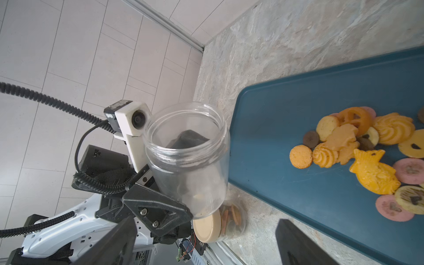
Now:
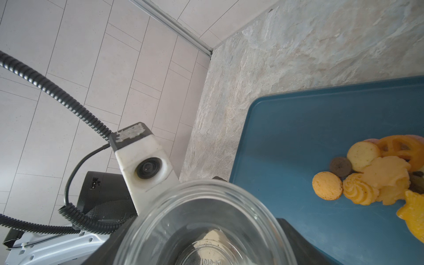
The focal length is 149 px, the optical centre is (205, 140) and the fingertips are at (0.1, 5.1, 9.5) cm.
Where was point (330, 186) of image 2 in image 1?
[303, 156]
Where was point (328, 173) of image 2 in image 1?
[302, 145]
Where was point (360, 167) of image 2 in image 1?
[325, 137]
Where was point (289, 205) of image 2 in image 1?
[271, 177]
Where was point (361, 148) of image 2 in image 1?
[325, 121]
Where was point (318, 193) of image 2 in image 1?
[294, 164]
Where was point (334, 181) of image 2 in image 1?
[306, 152]
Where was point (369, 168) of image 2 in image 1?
[330, 136]
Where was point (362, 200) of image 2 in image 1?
[326, 163]
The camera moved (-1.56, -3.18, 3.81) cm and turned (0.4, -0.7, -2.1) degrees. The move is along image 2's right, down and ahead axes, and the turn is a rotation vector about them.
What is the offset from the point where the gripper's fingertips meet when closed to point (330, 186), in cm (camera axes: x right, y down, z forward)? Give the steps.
Match in image 1: (303, 156)
Lens distortion: small
Without the rotation = (303, 156) rotated by (-0.4, 0.7, 2.1) degrees = (305, 161)
Disparity in x = 305 - 330 = -25 px
Pixels from centre = 305 - 205 = 100 px
Depth = (focal length × move right - pixels from centre × move ahead) / disparity = (149 × (-1.56) - 100 × 3.81) / (-25) = (-232.44 - 381) / (-25) = -613.44 / (-25) = 24.5 cm
Right of the camera ≈ 20.7 cm
Down from the camera ≈ 7.0 cm
From the fingertips = (right, down, depth) - fingertips = (20.7, 7.0, 24.5) - (0.1, 5.1, 9.5) = (20.6, 1.9, 15.0) cm
Between the fingers? no
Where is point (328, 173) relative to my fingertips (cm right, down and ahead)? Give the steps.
Match in image 1: (302, 145)
Lens distortion: small
Without the rotation = (302, 145) rotated by (-0.4, 0.7, 2.1) degrees = (304, 150)
Disparity in x = 304 - 328 = -24 px
Pixels from centre = 304 - 205 = 99 px
Depth = (focal length × move right - pixels from centre × move ahead) / disparity = (149 × (-1.56) - 99 × 3.81) / (-24) = (-232.44 - 377.19) / (-24) = -609.63 / (-24) = 25.4 cm
Right of the camera ≈ 21.2 cm
Down from the camera ≈ 5.2 cm
From the fingertips = (right, down, depth) - fingertips = (21.2, 5.2, 25.4) - (0.1, 5.1, 9.5) = (21.1, 0.1, 15.9) cm
Between the fingers? no
